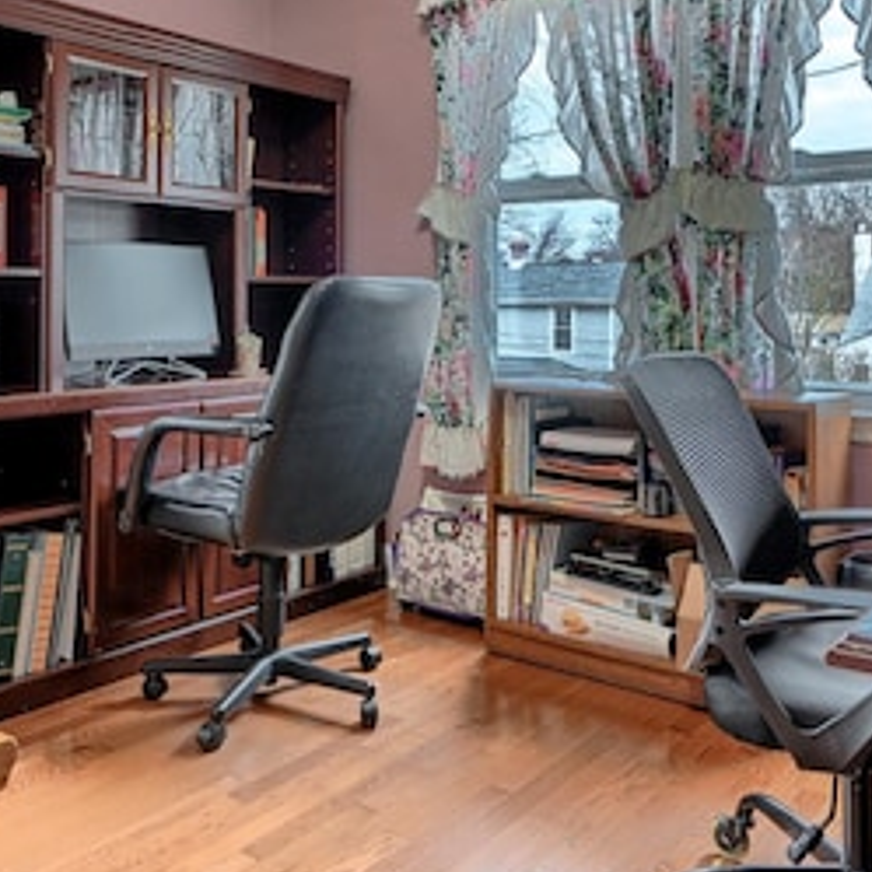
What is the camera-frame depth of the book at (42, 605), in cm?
257.8
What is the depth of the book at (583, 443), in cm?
282.2
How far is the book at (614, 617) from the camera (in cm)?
272.1
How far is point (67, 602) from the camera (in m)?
2.637
